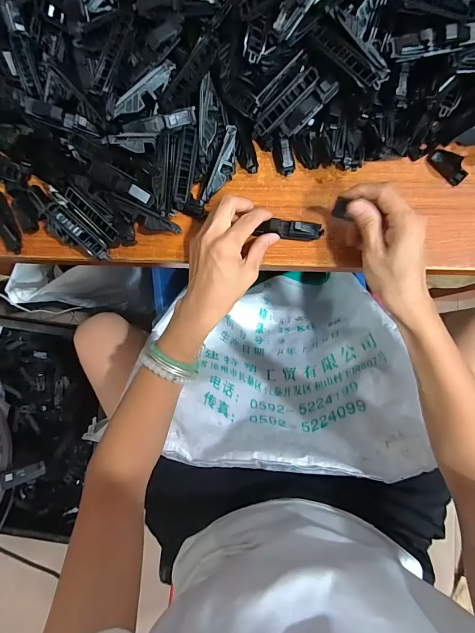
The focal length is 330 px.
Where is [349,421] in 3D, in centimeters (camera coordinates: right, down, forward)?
(15.8, 14.9, 46.9)

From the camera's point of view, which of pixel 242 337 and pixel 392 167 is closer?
pixel 392 167

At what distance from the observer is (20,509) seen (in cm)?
68.6

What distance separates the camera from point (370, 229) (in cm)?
29.4

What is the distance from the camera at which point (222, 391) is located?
1.695ft

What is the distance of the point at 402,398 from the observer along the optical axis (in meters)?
0.447

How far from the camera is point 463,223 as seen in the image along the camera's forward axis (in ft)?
1.128

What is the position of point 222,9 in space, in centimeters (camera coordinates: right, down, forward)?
(-1.4, -27.5, 29.6)

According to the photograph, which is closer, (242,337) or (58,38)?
(58,38)

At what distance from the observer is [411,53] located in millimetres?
293

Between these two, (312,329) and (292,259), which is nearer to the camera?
(292,259)

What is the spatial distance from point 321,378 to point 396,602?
368mm

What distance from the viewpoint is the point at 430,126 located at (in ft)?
1.088

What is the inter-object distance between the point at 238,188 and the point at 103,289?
541 mm

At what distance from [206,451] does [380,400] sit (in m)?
0.251

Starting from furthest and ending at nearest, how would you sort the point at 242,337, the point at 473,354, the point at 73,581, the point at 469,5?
the point at 242,337, the point at 473,354, the point at 469,5, the point at 73,581

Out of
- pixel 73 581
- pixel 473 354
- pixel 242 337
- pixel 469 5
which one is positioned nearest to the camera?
pixel 73 581

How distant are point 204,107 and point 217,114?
0.067ft

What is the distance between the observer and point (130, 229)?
35.5 cm

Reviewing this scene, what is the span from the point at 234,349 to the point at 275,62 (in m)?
0.457

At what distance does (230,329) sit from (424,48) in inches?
19.49

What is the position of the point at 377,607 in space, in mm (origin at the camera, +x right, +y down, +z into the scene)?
(93, 193, 219)

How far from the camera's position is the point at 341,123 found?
321mm
